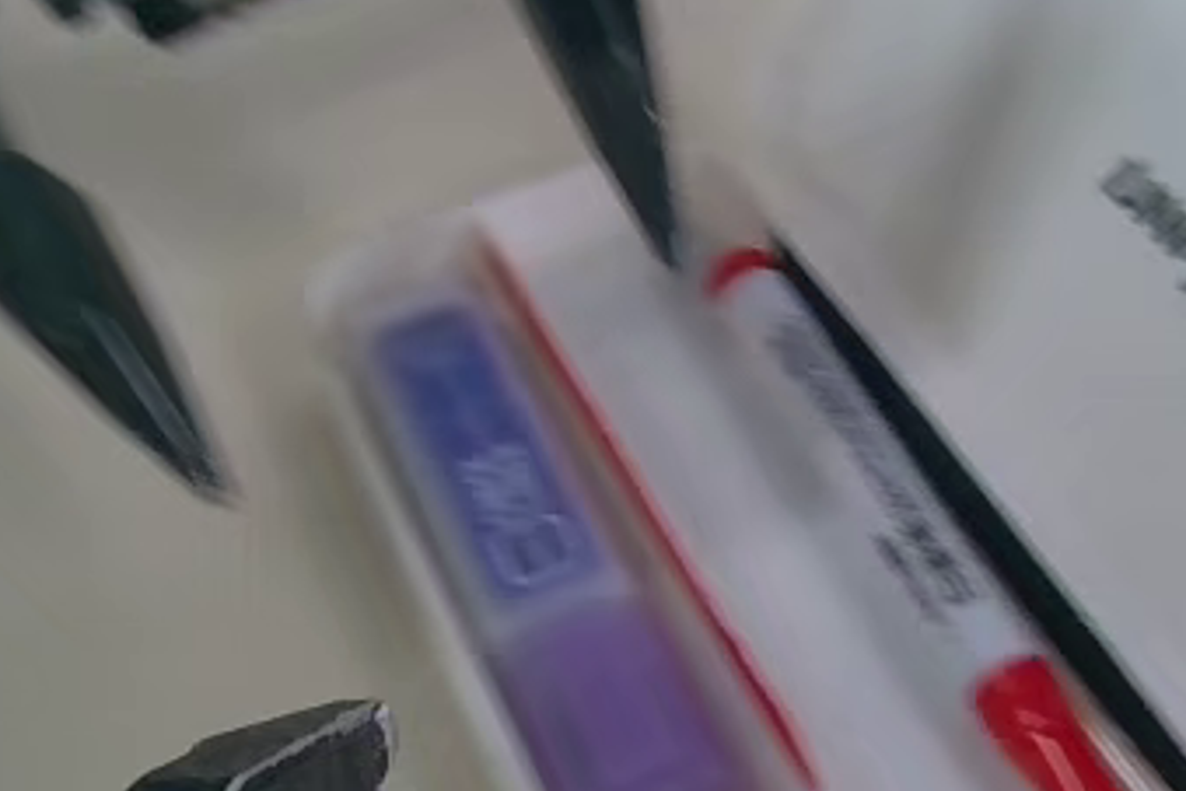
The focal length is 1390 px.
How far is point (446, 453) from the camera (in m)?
0.225
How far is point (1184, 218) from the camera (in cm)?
20.2
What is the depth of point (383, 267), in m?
0.253
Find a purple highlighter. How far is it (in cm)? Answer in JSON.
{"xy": [624, 740], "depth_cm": 19.6}
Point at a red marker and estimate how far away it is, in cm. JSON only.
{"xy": [998, 659], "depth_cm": 20.7}
